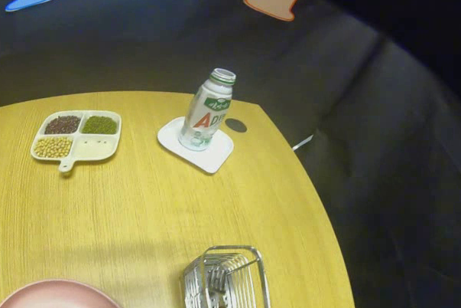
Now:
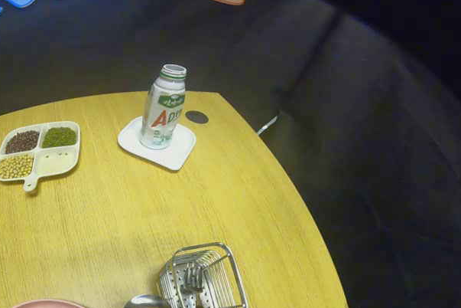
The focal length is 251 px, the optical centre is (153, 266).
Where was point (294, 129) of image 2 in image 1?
[329, 149]
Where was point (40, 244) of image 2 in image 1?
[67, 226]
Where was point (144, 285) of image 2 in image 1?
[166, 281]
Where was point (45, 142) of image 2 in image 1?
[85, 128]
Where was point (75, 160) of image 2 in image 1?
[113, 149]
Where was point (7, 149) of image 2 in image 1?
[46, 130]
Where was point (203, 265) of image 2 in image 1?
[228, 269]
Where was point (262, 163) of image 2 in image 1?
[295, 178]
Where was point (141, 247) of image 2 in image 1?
[168, 243]
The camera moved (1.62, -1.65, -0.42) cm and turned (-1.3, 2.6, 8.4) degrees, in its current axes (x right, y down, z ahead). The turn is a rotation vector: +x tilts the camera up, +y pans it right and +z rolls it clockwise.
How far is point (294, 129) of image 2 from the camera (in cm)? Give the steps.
Match in image 1: (329, 149)
Lens distortion: too large to triangulate
Depth by eye ≈ 60.6 cm
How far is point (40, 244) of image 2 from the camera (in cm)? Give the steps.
Match in image 1: (67, 226)
Lens distortion: too large to triangulate
Depth by eye ≈ 33.6 cm
